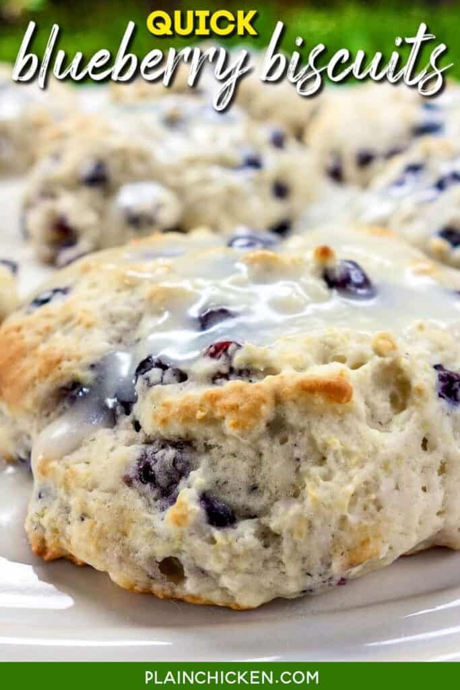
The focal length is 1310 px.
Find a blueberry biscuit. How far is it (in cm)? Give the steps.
Pixel: (161, 178)
Endpoints: (27, 195), (308, 160)
Size in pixels = √((308 − 27)² + (195 − 160)²) = 283 px
True size ≈ 7.0 cm
Depth = focal length × true size / size in pixels = 1310 × 7.0 / 283 = 32.4 cm
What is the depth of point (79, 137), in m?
0.330
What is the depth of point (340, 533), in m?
0.206
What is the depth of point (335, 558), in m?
0.206
